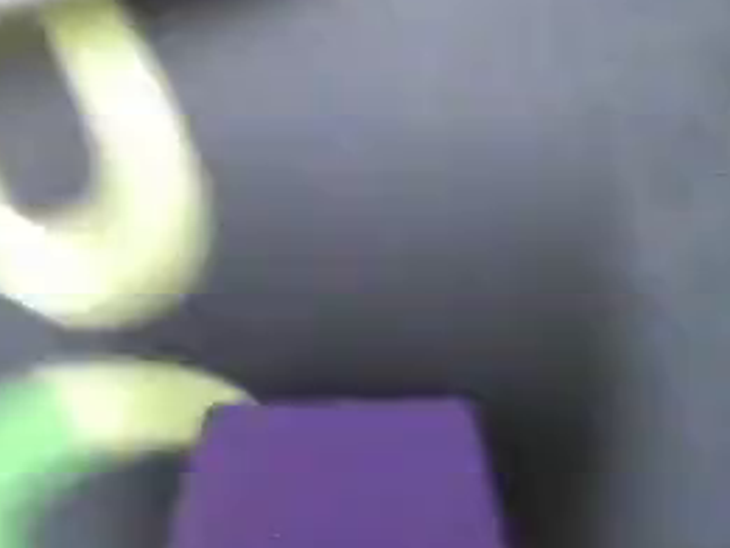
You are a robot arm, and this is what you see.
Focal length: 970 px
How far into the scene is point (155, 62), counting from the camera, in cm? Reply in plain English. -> The camera's distance to point (155, 62) comes out to 10.2 cm.
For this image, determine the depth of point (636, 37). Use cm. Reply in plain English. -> The depth of point (636, 37) is 10.1 cm.
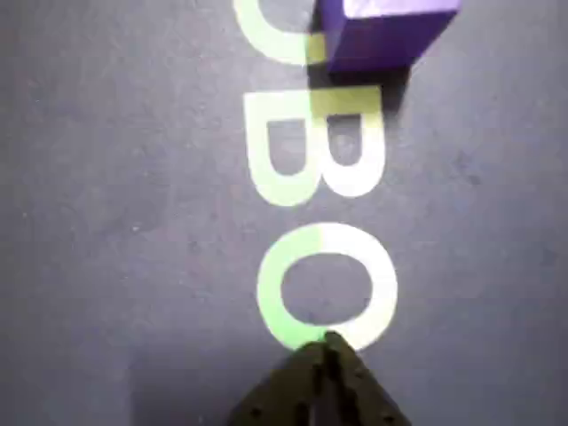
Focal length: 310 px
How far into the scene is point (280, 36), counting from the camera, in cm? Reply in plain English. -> The camera's distance to point (280, 36) comes out to 8.6 cm.
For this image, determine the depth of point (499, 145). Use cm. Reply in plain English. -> The depth of point (499, 145) is 8.7 cm.
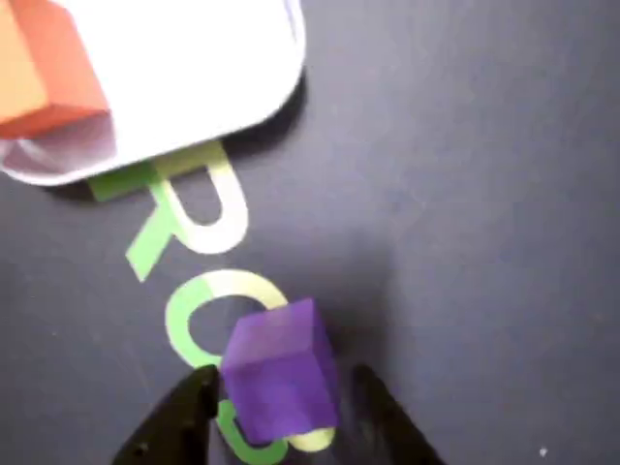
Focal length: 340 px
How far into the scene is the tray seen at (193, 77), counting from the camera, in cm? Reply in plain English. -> The camera's distance to the tray seen at (193, 77) comes out to 9.7 cm.
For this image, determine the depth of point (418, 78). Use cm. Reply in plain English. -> The depth of point (418, 78) is 9.4 cm.
